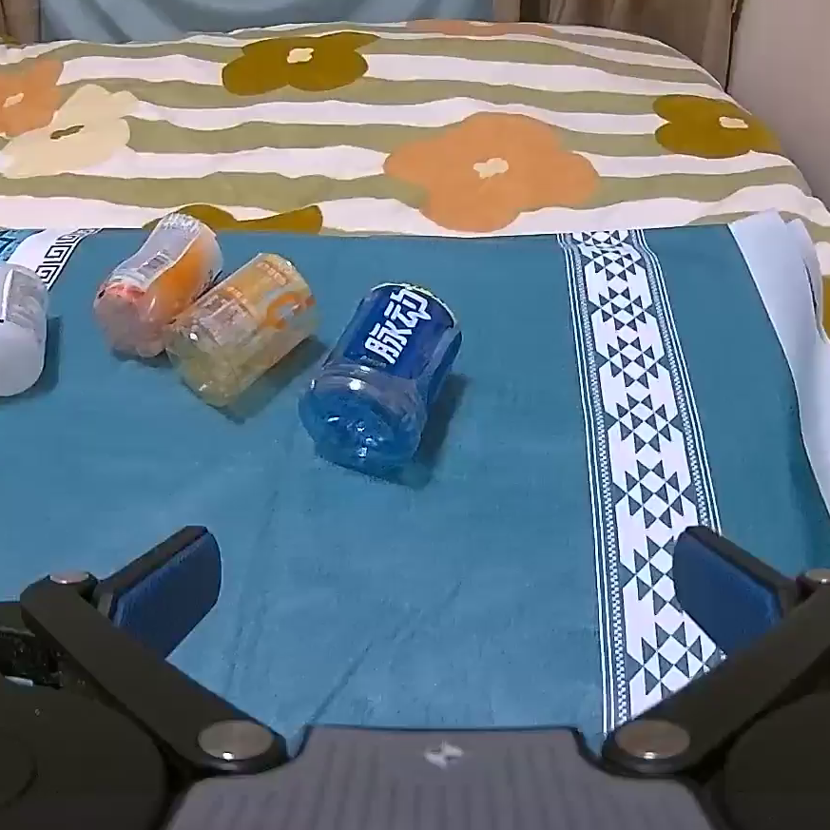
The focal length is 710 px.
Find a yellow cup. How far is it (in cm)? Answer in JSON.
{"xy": [246, 334], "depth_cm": 37.8}
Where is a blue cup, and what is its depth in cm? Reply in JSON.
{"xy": [381, 376], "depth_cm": 33.9}
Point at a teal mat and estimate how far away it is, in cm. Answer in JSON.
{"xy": [479, 467], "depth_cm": 37.5}
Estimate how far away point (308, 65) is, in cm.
110.8
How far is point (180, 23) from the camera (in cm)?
148.9
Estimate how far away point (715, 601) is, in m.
0.110
